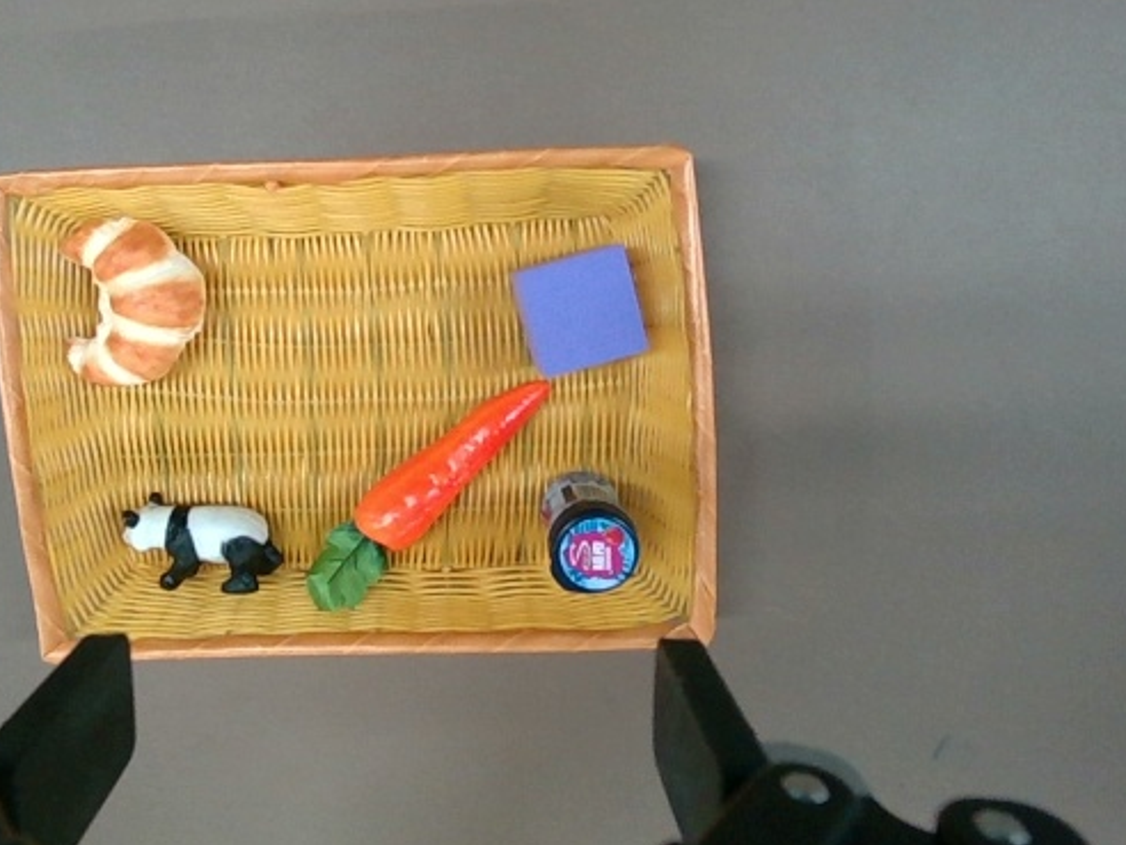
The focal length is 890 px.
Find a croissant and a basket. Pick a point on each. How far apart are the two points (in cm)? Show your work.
Croissant: at (149, 282), depth ≈ 50.5 cm
Basket: at (362, 328), depth ≈ 55.3 cm
Difference in the image plane ≈ 11.9 cm
Depth difference = 55.3 - 50.5 = 4.8 cm
Straight-line distance = sqrt(difference in the image plane^2 + depth difference^2) = sqrt(11.9^2 + 4.8^2) = 12.8 cm
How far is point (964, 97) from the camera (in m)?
0.534
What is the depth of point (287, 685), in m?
0.585
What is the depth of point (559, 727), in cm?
58.5
